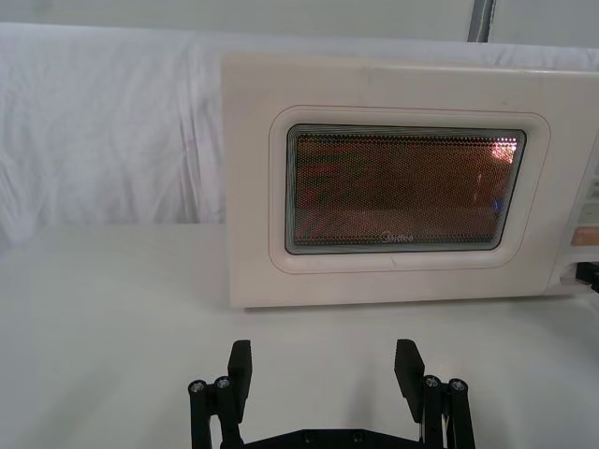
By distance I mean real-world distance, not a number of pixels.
The spot at column 207, row 176 from the spot at column 506, row 288, distance?
Answer: Around 498 mm, point to point.
Distance of the spot at column 506, row 288 from the lens?
Answer: The depth is 404 mm.
Tell me which of the spot at column 488, row 398 and the spot at column 403, row 221 is more distant from the lens.
Answer: The spot at column 403, row 221 is the farther one.
